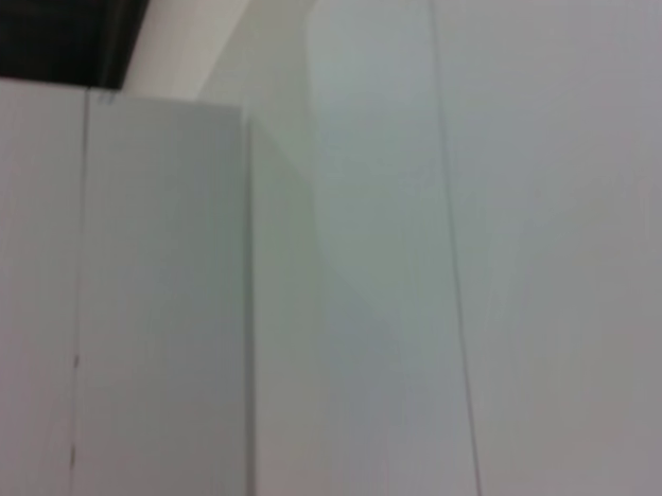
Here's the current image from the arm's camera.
Depth-wise, how much farther is the spot at pixel (102, 21) than the spot at pixel (150, 470)? Report lengths in cm. Spell it out.
one hundred ninety-eight centimetres

Is the distance from the camera to the spot at pixel (126, 289) greater than the distance to the spot at pixel (495, 85)? Return a boolean.
true

distance from the spot at pixel (126, 289) to the spot at pixel (49, 114)? Report lengths in cm. Spell it out.
forty-three centimetres

What is the direct line distance between the spot at pixel (495, 85) and the spot at pixel (102, 21)? Report lengths in cm. Spell it out.
three hundred five centimetres

Tell me: the spot at pixel (203, 482) or the spot at pixel (625, 394), which is nearer the camera?
the spot at pixel (625, 394)

For this image, determine the depth of the spot at pixel (49, 114). Report lengths in cm. Spell it out.
one hundred forty-four centimetres

Please give distance of the spot at pixel (625, 394) from the spot at pixel (203, 482). Report lengths in cm. Spell it out.
one hundred centimetres

